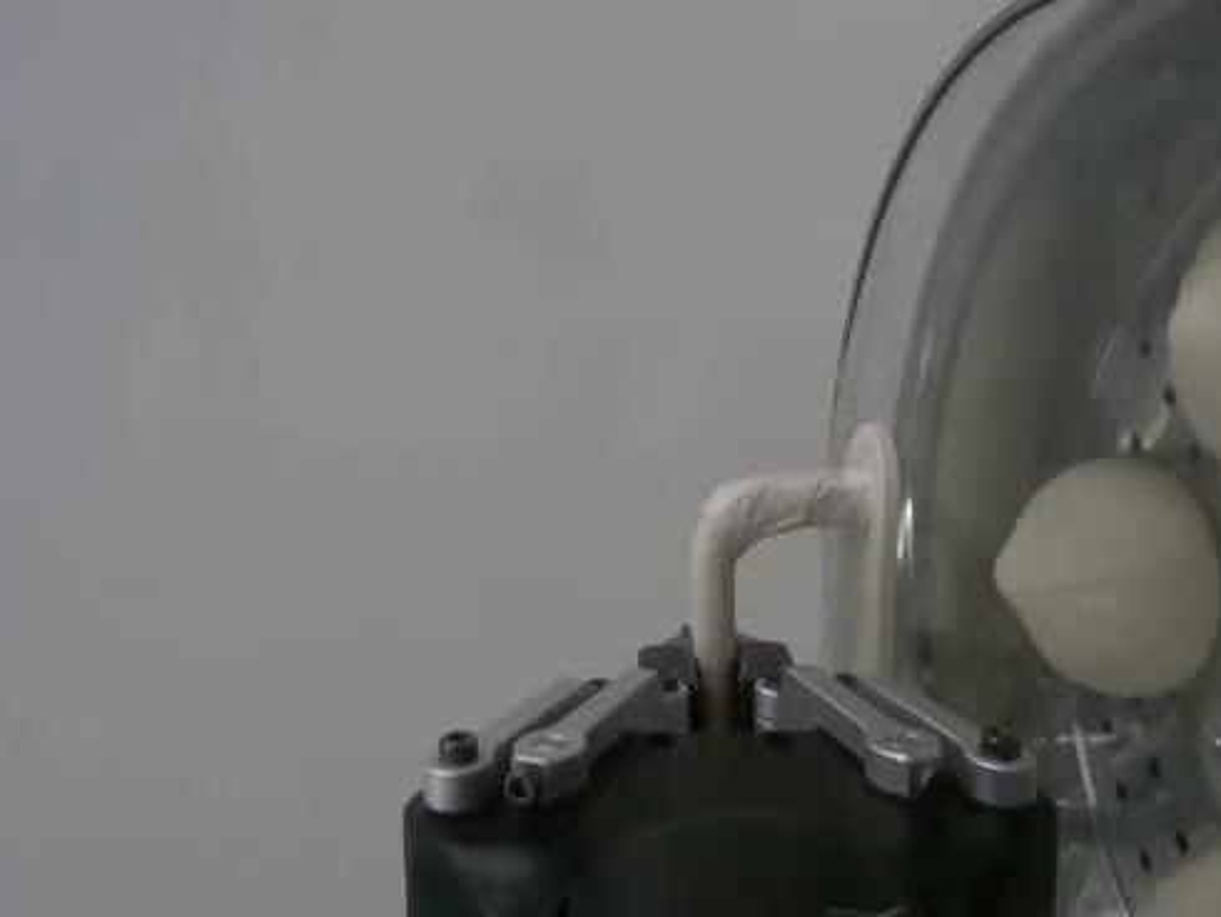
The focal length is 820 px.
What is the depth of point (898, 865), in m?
0.135
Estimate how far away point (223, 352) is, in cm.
48.5
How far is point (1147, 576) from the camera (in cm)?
24.9
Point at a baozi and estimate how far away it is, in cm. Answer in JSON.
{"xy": [1117, 574], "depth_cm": 25.3}
